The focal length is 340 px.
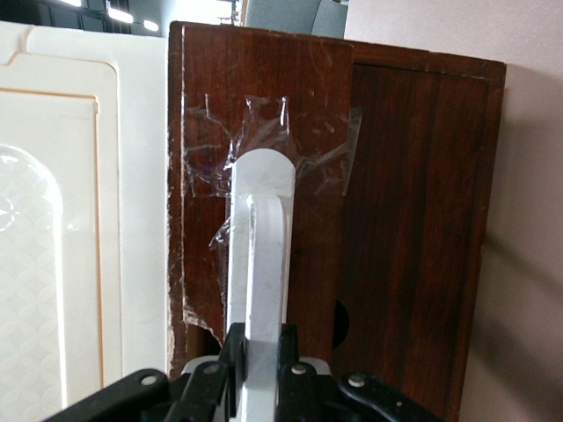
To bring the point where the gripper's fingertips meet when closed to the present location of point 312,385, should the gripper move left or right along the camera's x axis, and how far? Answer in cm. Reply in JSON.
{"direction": "right", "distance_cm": 2.1}

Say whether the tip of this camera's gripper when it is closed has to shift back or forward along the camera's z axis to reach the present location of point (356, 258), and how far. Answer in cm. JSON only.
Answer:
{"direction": "forward", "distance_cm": 5.6}

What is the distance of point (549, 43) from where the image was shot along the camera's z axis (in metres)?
0.192

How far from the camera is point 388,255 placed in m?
0.223

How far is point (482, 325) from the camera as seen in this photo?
23.7cm

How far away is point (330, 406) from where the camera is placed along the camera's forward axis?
0.341 feet

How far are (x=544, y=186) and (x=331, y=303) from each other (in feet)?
0.455

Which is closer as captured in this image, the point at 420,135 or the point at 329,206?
the point at 329,206

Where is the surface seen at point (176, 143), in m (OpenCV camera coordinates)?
(-0.061, -0.041, 0.192)

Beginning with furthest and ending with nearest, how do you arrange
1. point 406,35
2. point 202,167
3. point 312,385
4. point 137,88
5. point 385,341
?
point 406,35 → point 385,341 → point 137,88 → point 202,167 → point 312,385

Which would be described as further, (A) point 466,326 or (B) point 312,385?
(A) point 466,326

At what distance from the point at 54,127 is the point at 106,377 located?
15.7 centimetres

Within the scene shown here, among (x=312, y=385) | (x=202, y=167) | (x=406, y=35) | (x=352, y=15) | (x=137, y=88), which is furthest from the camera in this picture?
(x=352, y=15)

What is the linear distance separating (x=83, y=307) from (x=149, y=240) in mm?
59

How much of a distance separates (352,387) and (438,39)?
299mm

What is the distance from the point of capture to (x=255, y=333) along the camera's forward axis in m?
0.139

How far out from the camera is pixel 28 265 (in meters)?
0.201

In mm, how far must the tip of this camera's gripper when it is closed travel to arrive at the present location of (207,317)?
29

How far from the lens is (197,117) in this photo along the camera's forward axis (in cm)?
15.4

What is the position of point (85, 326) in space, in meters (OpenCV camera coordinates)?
(-0.123, 0.069, 0.211)

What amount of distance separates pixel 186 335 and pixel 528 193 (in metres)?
0.225

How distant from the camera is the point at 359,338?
0.230m

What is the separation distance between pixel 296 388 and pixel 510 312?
17.7 cm

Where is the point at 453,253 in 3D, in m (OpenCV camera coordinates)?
(0.115, 0.026, 0.232)

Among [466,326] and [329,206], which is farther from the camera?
[466,326]

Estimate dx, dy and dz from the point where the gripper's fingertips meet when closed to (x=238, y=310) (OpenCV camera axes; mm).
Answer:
(-10, -6, 2)

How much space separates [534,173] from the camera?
0.198 m
